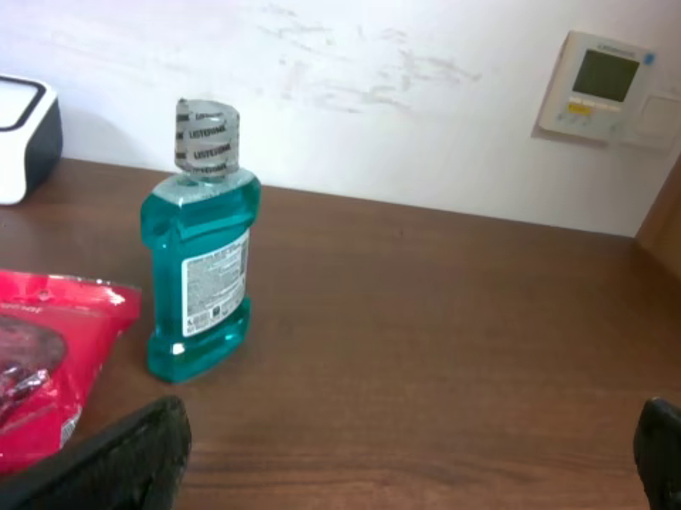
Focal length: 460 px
The TCP must translate sideways to align with the red snack packet @ column 43, row 320, by 21.6 centimetres left.
The approach depth from the fingertips to the red snack packet @ column 43, row 320 is about 15.3 centimetres.
